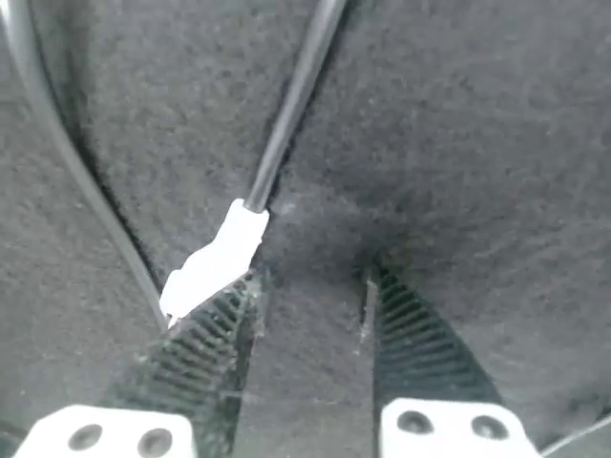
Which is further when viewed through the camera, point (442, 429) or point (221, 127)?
point (221, 127)

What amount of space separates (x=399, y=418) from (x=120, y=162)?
0.270 feet

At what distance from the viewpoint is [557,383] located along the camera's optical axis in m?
0.138

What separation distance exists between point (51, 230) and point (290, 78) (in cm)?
8.2

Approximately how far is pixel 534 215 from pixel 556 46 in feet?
0.125

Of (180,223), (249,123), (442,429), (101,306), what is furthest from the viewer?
(101,306)

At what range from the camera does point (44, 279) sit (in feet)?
0.444

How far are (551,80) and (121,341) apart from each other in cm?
14.7

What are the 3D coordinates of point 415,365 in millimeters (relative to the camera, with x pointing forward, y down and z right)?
(88, 29, 23)

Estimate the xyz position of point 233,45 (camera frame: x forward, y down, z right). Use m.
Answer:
(0.084, -0.034, -0.013)

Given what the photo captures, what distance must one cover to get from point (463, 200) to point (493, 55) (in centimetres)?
3.2

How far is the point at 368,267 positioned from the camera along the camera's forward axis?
0.115m

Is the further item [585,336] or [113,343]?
[113,343]

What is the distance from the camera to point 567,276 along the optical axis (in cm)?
11.0

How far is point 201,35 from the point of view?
0.273 feet

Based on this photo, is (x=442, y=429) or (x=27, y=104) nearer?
(x=442, y=429)

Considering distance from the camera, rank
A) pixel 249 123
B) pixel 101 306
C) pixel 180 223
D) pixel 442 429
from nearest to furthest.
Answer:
1. pixel 442 429
2. pixel 249 123
3. pixel 180 223
4. pixel 101 306

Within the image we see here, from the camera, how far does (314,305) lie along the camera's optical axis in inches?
5.05

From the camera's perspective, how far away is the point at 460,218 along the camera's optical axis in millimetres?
103

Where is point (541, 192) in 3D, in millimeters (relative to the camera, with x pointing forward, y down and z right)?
(96, -7, 53)

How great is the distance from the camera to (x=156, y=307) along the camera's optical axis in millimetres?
136

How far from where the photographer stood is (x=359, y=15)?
0.078 metres

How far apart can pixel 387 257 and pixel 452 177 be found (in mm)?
28
